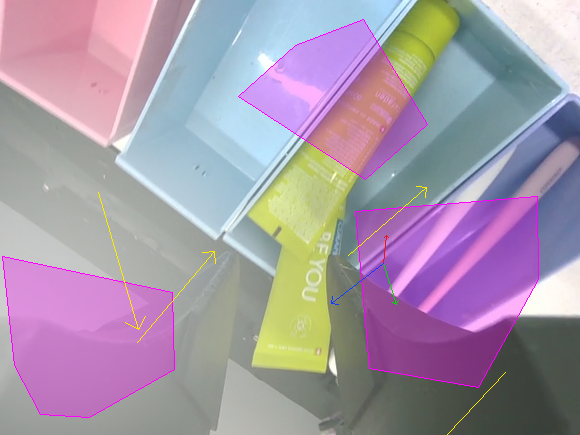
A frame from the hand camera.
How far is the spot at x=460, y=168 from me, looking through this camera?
Approx. 6.9 inches
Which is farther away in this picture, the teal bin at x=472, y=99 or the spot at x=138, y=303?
The spot at x=138, y=303
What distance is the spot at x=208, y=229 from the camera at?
Approx. 8.3 inches
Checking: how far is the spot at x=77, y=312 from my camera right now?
Approx. 16.1 inches
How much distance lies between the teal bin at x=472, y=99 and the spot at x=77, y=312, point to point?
Approx. 17.5 inches
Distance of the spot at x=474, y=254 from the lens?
Approx. 8.5 inches
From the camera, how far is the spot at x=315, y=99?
Approx. 9.2 inches
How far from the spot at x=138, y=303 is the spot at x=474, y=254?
Approx. 12.8 inches
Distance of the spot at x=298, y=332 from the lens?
Approx. 8.1 inches
